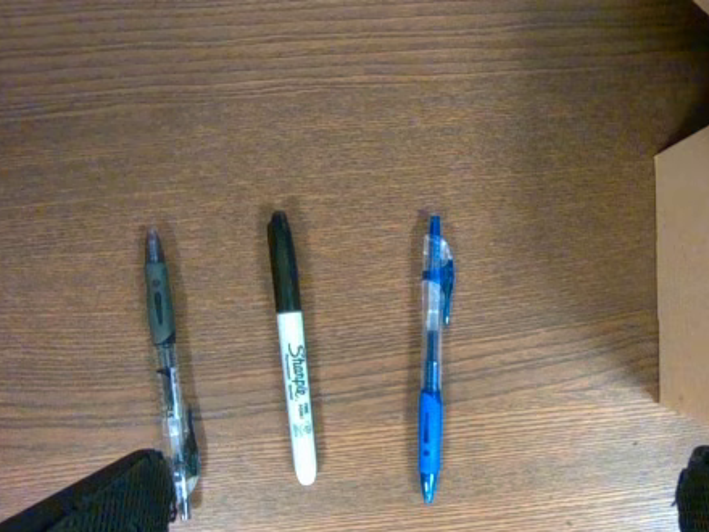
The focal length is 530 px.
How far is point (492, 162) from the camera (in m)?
0.275
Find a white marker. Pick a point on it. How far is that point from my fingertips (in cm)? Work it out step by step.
Where the fingertips would meet: pixel (429, 477), depth ≈ 9.5 cm
White marker: pixel (281, 242), depth ≈ 26.0 cm
Forward = object depth - fingertip depth = 26.0 - 9.5 = 16.5 cm
Right of the fingertips ≈ -7.5 cm
Down from the fingertips ≈ -5.8 cm
Distance = sqrt(forward^2 + right^2 + down^2) = sqrt(16.5^2 + (-7.5)^2 + (-5.8)^2) = 19.0 cm
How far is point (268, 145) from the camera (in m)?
0.270
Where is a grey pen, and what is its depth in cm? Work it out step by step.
Position in the image: (178, 419)
Edge pixels: (146, 233), (190, 501)
Size in the image = sqrt((190 - 146)^2 + (501 - 233)^2) = 272 px
Actual size ≈ 13.7 cm
Distance = focal length * actual size / size in the image = 530 * 13.7 / 272 = 26.7 cm
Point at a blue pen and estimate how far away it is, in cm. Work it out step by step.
Position in the image: (439, 265)
Edge pixels: (431, 502), (439, 225)
Size in the image = sqrt((439 - 431)^2 + (502 - 225)^2) = 277 px
Actual size ≈ 14.0 cm
Distance = focal length * actual size / size in the image = 530 * 14.0 / 277 = 26.8 cm
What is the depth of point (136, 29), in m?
0.268
